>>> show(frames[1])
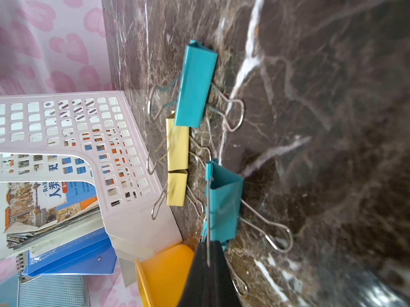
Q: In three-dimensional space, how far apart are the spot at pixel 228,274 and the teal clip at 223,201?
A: Roughly 1.6 inches.
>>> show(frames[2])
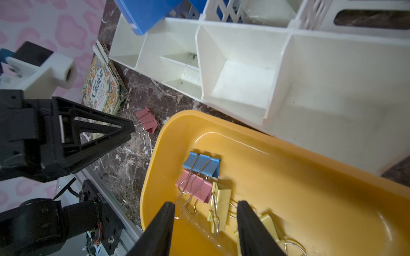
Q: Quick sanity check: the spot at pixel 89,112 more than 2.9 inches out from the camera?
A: Yes.
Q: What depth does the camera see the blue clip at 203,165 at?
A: Roughly 7.8 inches.
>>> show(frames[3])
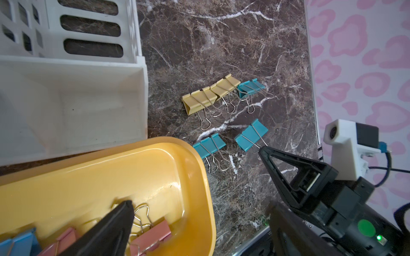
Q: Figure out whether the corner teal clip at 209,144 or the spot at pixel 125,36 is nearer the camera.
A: The spot at pixel 125,36.
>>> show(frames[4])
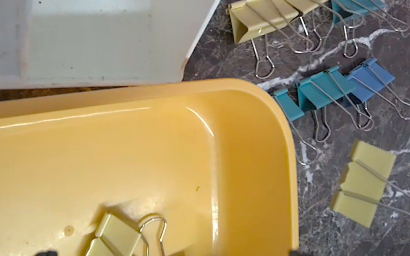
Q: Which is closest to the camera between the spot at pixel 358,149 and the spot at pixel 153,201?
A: The spot at pixel 153,201.
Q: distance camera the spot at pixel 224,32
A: Roughly 10.0 inches.
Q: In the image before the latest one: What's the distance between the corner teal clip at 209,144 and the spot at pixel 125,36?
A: Roughly 7.2 inches.
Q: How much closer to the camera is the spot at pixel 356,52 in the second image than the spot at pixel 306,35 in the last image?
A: 8.4 inches.
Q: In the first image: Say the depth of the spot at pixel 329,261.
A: Roughly 3.1 inches.
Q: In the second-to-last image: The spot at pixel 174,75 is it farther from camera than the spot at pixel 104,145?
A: Yes.
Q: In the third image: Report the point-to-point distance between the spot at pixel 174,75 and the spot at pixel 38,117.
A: Roughly 5.9 inches.
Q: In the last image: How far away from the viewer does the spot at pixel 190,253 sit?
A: Roughly 10.2 inches.
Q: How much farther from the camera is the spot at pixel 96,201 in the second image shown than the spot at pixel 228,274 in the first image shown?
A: 10.8 inches.
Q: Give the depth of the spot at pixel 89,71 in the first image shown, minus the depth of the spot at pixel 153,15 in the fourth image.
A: 10.9 inches.
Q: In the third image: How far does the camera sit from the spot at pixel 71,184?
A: Roughly 6.2 inches.
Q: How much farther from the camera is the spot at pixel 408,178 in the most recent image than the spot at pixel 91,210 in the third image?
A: 9.5 inches.
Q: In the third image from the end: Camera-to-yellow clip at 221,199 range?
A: Roughly 7.0 inches.
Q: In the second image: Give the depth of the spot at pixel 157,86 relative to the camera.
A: Roughly 11.5 inches.
